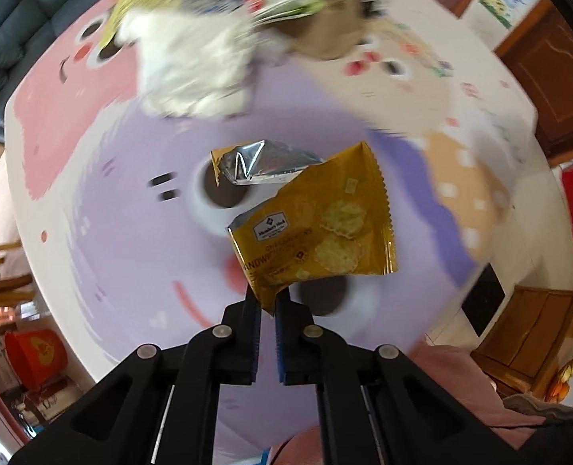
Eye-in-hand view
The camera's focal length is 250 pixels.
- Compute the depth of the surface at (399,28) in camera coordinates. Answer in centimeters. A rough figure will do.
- Seen from the camera, the surface at (399,28) lies at a depth of 16 cm.
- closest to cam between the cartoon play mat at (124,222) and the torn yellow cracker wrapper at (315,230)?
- Between the cartoon play mat at (124,222) and the torn yellow cracker wrapper at (315,230), the one that comes first in depth is the torn yellow cracker wrapper.
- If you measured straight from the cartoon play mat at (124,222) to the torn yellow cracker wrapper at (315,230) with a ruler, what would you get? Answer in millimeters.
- Going straight from the cartoon play mat at (124,222) to the torn yellow cracker wrapper at (315,230) covers 131 mm.
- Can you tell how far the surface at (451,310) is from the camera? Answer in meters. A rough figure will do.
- Relative to the camera, the surface at (451,310) sits at a depth of 0.14 m.
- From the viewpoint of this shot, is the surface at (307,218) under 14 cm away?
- yes
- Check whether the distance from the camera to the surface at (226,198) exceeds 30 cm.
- no
